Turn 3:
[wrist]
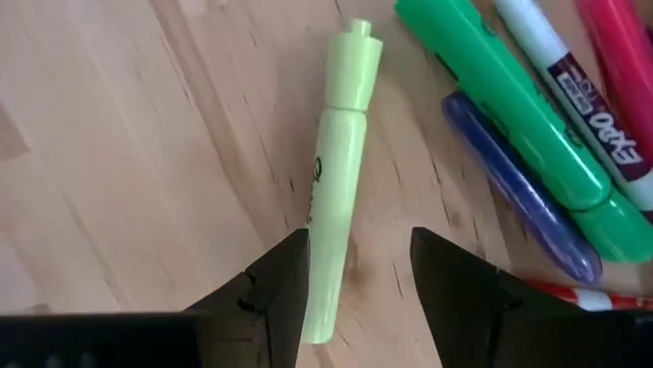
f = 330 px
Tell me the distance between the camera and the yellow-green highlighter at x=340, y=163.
108 mm
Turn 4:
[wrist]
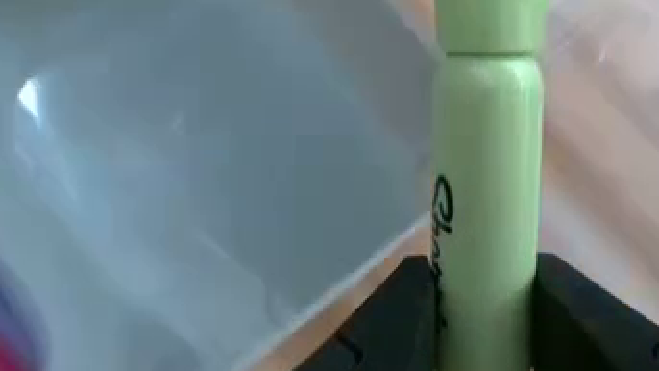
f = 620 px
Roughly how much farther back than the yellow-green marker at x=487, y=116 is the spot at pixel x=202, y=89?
180 mm
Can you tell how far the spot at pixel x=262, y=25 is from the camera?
265 mm
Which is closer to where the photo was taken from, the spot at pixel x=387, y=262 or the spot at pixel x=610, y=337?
the spot at pixel x=610, y=337
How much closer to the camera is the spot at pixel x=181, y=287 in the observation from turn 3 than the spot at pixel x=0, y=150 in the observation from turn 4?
107 mm
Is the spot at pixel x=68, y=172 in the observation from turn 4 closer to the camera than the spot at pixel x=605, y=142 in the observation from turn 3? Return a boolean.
false
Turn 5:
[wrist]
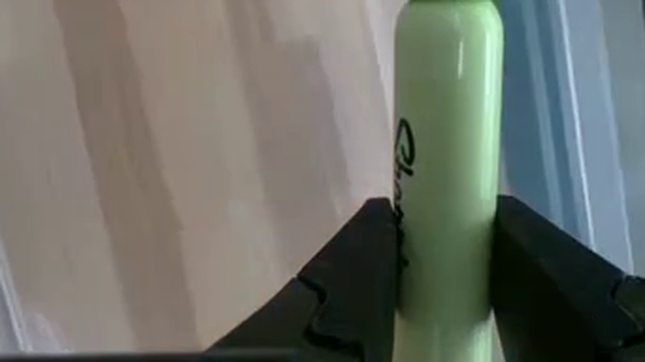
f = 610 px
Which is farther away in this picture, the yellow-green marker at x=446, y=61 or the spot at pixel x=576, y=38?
the spot at pixel x=576, y=38
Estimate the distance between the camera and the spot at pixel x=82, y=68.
160 mm
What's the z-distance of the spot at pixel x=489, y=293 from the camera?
93 mm
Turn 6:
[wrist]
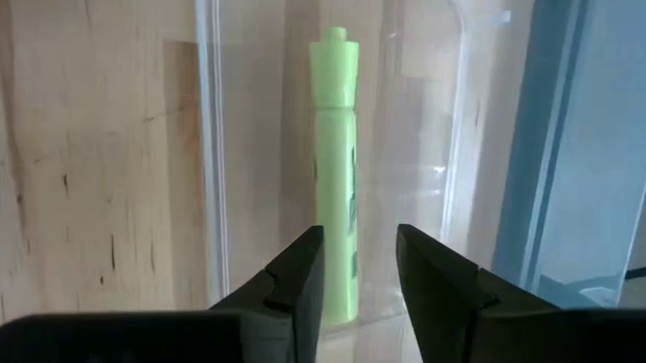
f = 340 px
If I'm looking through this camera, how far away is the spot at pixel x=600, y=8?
188 mm
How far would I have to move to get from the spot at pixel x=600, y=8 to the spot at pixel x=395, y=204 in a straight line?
166 mm
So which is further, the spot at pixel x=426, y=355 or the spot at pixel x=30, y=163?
the spot at pixel x=30, y=163
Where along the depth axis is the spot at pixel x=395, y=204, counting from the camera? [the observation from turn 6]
172 mm
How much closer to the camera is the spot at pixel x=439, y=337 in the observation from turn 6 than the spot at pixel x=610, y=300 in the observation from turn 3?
53 mm
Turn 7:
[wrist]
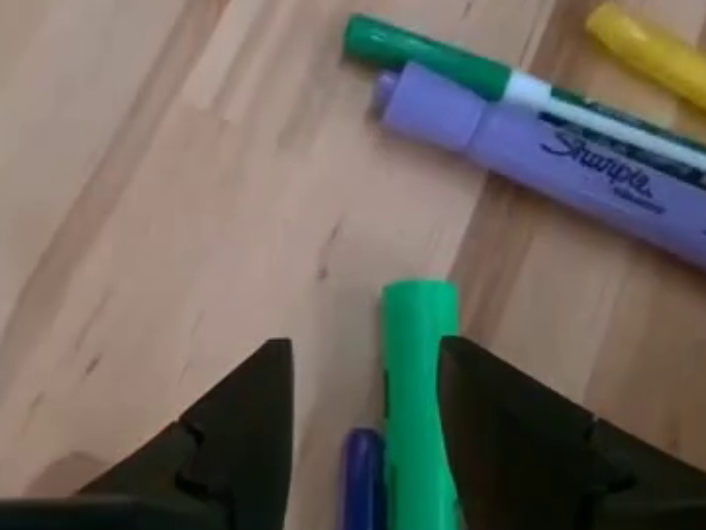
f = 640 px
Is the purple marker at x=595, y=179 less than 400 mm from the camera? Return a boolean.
true
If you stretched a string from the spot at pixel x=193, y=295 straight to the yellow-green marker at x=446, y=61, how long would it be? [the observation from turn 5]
122 mm
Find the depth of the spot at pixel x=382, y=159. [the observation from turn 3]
126 mm
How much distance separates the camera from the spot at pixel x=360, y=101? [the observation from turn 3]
105 mm
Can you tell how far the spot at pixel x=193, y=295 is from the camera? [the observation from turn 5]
180 mm
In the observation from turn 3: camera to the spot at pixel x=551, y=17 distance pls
107 mm
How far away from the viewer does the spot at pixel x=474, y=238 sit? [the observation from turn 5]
88 mm
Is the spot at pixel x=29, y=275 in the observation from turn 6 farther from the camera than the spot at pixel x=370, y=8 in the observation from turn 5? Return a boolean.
false
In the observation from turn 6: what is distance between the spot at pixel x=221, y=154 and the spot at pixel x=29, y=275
77 mm
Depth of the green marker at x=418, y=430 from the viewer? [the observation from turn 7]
139 mm
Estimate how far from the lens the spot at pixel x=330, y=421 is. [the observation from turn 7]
156 mm
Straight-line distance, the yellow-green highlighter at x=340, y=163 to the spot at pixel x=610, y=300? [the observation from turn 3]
118 mm
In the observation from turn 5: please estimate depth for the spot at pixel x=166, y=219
174 mm
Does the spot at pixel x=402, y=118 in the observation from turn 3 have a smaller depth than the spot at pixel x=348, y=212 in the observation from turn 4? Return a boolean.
true
